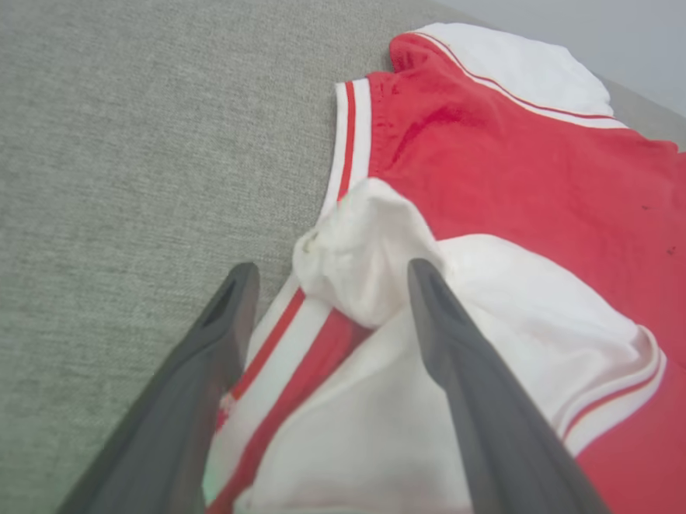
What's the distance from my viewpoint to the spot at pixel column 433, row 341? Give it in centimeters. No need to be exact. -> 9 cm
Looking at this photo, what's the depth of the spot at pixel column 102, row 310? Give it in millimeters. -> 109 mm
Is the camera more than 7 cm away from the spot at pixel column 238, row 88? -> yes
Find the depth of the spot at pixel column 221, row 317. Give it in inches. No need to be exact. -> 3 in
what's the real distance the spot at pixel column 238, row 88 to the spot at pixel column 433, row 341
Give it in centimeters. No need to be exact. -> 14 cm
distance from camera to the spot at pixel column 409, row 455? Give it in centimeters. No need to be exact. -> 11 cm
